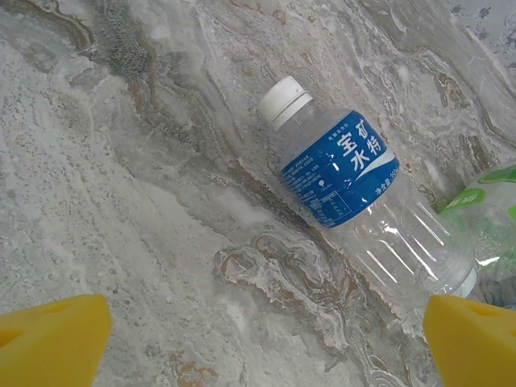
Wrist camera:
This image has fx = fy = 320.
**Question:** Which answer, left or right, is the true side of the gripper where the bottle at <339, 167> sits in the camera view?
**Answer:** right

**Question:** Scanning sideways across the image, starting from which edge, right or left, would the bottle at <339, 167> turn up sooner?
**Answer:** right

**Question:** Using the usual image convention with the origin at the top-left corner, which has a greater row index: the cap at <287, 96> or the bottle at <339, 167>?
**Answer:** the bottle

